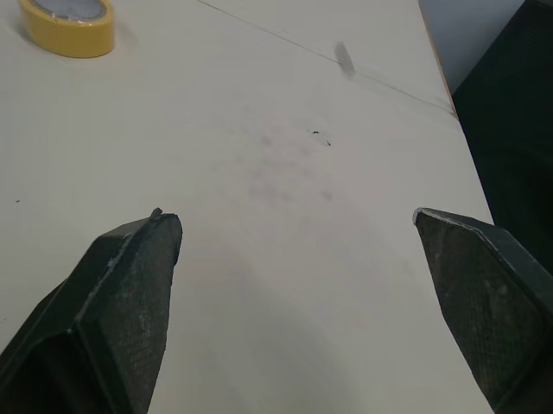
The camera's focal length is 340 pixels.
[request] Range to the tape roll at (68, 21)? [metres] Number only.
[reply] 0.196
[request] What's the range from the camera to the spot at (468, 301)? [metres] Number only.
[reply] 0.074
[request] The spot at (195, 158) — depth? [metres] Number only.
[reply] 0.192
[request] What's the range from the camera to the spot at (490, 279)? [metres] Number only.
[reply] 0.066
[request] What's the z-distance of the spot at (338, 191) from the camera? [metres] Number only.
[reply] 0.214
